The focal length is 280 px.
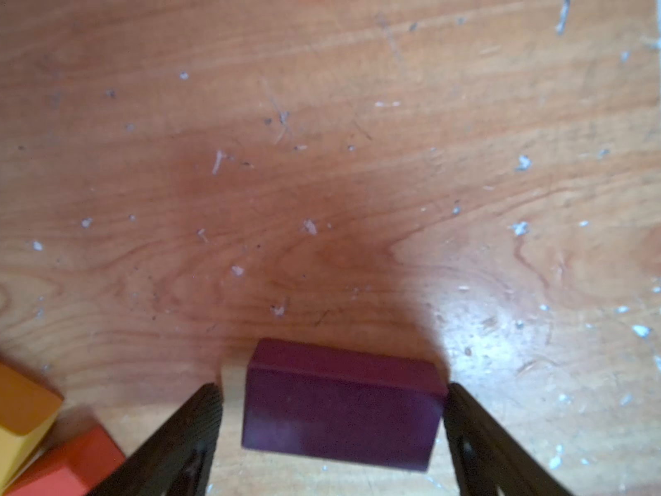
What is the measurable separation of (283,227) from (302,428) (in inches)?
2.23

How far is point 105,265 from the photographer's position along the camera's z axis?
0.088m

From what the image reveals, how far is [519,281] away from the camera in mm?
89

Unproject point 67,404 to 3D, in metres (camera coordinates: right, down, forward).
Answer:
(-0.094, 0.052, 0.100)

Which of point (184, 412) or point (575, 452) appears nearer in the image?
point (184, 412)

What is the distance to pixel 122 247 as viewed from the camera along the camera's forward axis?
0.284ft

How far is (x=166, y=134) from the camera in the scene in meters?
0.079

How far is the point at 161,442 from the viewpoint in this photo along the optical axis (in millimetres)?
70

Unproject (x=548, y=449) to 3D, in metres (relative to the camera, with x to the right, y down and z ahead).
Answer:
(0.079, 0.068, 0.103)

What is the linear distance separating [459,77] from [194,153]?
0.078 m

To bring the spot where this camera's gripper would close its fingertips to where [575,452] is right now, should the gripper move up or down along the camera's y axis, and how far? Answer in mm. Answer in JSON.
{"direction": "down", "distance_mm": 21}

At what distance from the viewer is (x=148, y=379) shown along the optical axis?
0.097 m

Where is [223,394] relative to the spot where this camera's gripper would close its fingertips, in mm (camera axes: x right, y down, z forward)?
(-37, 0, 2)

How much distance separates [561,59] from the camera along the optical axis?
2.95 inches

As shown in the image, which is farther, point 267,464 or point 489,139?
point 267,464

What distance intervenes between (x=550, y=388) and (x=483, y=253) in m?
0.053

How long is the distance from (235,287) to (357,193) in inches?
1.88

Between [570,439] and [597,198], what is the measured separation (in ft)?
0.264

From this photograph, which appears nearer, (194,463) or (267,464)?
(194,463)

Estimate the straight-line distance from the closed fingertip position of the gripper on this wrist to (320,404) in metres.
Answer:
0.015

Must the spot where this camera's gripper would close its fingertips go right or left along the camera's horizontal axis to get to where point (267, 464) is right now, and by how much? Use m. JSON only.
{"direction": "left", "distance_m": 0.023}

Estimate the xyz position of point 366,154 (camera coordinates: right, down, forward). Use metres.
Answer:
(0.011, -0.025, 0.080)

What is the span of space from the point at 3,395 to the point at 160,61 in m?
0.111

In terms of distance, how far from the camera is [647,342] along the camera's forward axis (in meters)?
0.093

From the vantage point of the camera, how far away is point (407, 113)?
78mm
